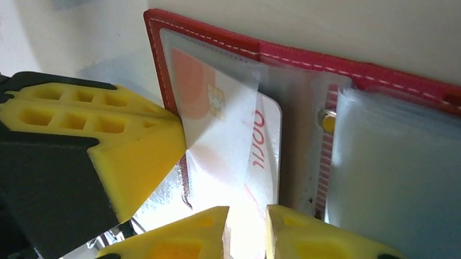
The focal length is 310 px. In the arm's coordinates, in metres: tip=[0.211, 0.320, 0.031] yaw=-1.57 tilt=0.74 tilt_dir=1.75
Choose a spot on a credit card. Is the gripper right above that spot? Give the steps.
Credit card: pixel (231, 133)
Where the gripper would land: (272, 199)
Error right in the picture ≈ -0.019 m
Error up in the picture ≈ 0.016 m
Picture right, in the arm's axes = (cos(yaw), sin(yaw)) = (cos(-1.57), sin(-1.57)) = (0.001, -1.000)
Picture up, in the arm's axes = (-sin(yaw), cos(yaw)) = (1.000, 0.001)
Move = error right × picture right + error up × picture up = -0.019 × (0.001, -1.000) + 0.016 × (1.000, 0.001) = (0.016, 0.019) m
Goal = tip + move = (0.211, 0.320) + (0.016, 0.019) = (0.227, 0.339) m
Distance to move = √(0.016² + 0.019²) = 0.025 m
Lined up (within 0.02 m)? 0.025 ≥ 0.02, so no
